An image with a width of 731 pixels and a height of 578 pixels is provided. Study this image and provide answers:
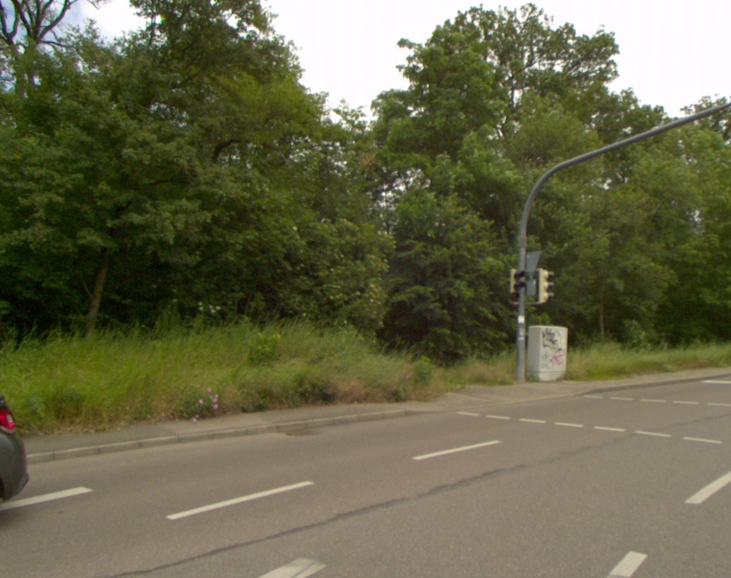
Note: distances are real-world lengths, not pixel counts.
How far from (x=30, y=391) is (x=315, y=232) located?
24.7ft

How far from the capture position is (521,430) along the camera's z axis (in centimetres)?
924

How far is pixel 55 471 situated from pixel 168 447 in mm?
1403

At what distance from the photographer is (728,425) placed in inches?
358

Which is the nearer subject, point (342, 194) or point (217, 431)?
point (217, 431)

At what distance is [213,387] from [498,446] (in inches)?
207

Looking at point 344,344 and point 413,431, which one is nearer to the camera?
point 413,431

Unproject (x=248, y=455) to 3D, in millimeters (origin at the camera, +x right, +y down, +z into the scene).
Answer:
(-1535, 2277, 8072)

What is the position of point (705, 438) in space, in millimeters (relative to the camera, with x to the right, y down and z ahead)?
(5090, 2214, 8151)

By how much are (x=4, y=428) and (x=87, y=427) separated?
4093mm

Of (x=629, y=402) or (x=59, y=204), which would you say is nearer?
(x=59, y=204)

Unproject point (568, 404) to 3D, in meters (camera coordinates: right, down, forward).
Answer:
(4.55, 2.53, 12.44)

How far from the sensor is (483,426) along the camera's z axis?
9774mm

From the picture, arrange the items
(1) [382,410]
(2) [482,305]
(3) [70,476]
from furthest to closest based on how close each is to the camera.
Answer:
(2) [482,305] > (1) [382,410] > (3) [70,476]

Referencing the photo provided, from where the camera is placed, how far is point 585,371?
1624 cm

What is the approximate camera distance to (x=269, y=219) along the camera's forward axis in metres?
13.7

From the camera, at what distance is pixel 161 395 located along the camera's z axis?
378 inches

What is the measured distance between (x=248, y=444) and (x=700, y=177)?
3103 cm

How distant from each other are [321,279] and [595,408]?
7.32 meters

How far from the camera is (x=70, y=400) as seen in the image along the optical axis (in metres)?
8.84

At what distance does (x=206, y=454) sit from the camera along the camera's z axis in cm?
832

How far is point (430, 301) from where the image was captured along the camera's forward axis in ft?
63.1

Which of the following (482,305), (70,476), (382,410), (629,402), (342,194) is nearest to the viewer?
(70,476)
